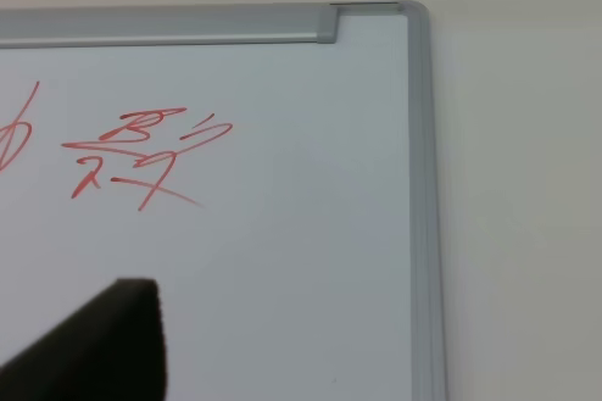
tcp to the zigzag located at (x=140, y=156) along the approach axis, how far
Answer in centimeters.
I'd say 36.2 centimeters.
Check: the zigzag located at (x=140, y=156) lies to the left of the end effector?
Yes.
